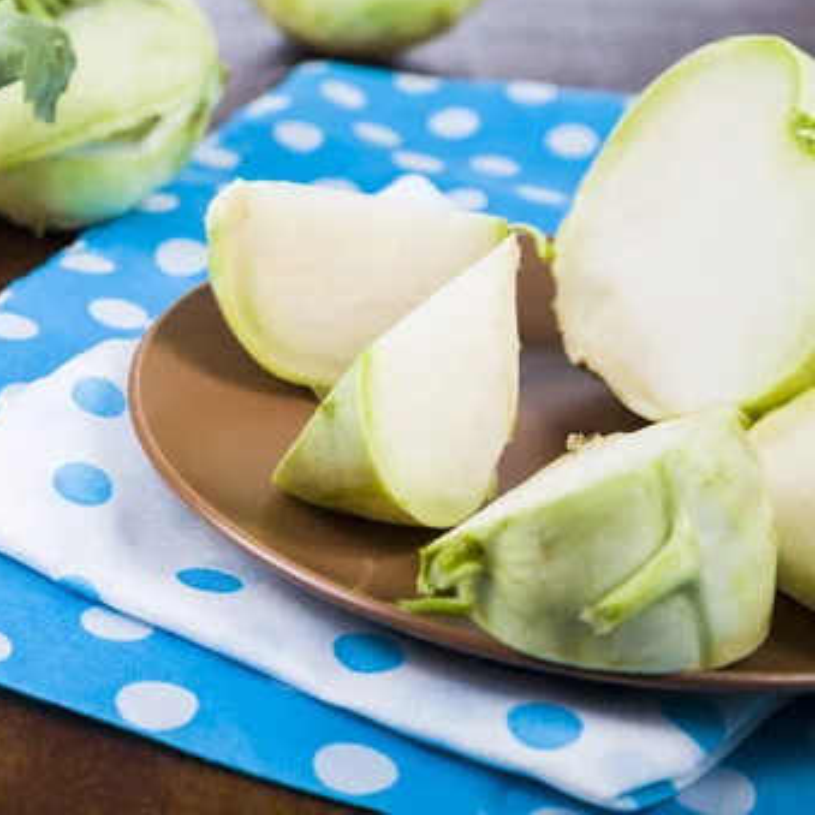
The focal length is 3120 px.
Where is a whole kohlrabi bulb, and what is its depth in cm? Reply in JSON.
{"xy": [97, 106], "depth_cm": 90.7}
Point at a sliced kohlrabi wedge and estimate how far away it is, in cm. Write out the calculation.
Location: (621, 554)
Opposite edges: (405, 607), (770, 520)
Size in pixels = √((770 - 405)² + (607 - 520)²) = 375 px
Actual size ≈ 8.2 cm
Depth = focal length · actual size / size in pixels = 3120 · 8.2 / 375 = 68.2 cm
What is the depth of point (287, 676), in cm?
72.1
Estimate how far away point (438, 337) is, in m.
0.75
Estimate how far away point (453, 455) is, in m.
0.74
